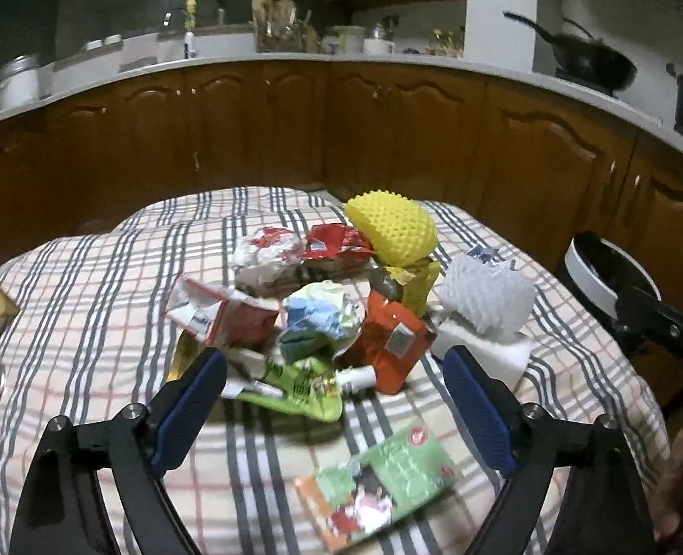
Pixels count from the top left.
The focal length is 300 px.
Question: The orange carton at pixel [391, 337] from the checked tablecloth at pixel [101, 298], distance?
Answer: Measured in 3D, the distance from the orange carton at pixel [391, 337] to the checked tablecloth at pixel [101, 298] is 300 millimeters.

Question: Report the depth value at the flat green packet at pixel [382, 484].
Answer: From the lens, the flat green packet at pixel [382, 484] is about 134 millimeters away.

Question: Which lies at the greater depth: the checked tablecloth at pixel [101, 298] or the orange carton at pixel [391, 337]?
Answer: Of the checked tablecloth at pixel [101, 298] and the orange carton at pixel [391, 337], the more remote from the camera is the checked tablecloth.

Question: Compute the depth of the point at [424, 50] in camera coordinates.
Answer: From where the picture was taken, the point at [424, 50] is about 1241 millimeters away.

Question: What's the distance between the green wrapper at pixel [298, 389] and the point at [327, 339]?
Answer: The distance from the green wrapper at pixel [298, 389] to the point at [327, 339] is 52 millimeters.

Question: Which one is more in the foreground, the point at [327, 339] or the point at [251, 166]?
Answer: Between the point at [327, 339] and the point at [251, 166], the one closer to the camera is the point at [327, 339].

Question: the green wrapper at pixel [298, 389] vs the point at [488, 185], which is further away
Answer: Of the two, the green wrapper at pixel [298, 389] and the point at [488, 185], the farther is the point at [488, 185].

